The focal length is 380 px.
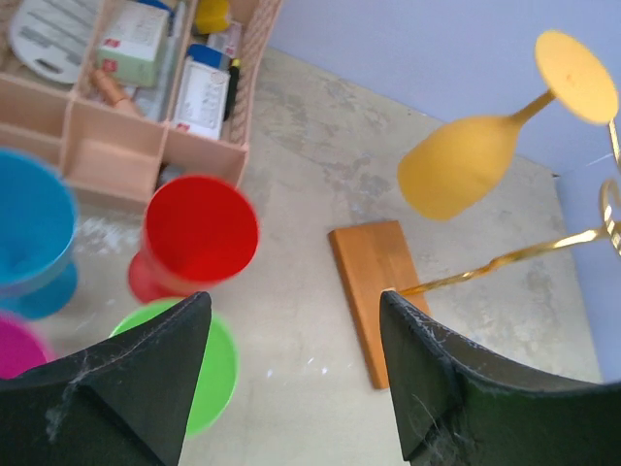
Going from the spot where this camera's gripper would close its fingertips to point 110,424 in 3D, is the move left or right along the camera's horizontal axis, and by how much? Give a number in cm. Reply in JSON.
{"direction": "left", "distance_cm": 3.3}

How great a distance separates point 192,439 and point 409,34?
1.979ft

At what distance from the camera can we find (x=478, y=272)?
16.02 inches

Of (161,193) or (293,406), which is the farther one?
(293,406)

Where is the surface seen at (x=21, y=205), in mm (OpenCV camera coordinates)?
(-201, -21, 255)

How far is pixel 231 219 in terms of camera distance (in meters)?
0.302

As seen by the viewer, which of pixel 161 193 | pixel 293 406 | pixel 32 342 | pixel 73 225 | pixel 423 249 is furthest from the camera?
pixel 423 249

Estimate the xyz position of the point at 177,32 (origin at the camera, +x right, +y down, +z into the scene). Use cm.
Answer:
(-17.4, -25.6, 46.9)

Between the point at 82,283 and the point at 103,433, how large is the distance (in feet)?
1.134

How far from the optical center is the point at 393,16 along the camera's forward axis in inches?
21.17

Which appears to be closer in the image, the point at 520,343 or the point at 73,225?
the point at 73,225

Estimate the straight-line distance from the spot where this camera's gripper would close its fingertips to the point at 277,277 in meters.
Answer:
0.321

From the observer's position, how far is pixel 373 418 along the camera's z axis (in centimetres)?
46.7

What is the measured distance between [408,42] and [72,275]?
55.2 cm

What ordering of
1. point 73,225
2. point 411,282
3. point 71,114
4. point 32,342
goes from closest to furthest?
point 32,342 < point 73,225 < point 71,114 < point 411,282

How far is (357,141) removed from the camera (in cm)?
60.8

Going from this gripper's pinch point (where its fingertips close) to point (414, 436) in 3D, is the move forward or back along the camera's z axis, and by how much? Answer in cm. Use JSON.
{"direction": "back", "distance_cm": 4.8}

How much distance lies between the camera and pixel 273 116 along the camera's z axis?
21.27 inches

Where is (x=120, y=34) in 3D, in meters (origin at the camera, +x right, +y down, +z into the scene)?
(-0.206, -0.214, 0.395)

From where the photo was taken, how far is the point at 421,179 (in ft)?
1.158

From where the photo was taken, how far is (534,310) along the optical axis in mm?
693

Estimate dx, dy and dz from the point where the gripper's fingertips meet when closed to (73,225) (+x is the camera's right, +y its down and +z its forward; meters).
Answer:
(-0.142, -0.031, 0.083)

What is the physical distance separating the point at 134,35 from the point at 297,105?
0.238m

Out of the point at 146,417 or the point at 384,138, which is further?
the point at 384,138

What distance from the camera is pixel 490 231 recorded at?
704 mm

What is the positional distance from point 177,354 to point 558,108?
831 millimetres

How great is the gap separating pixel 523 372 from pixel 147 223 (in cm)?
24.5
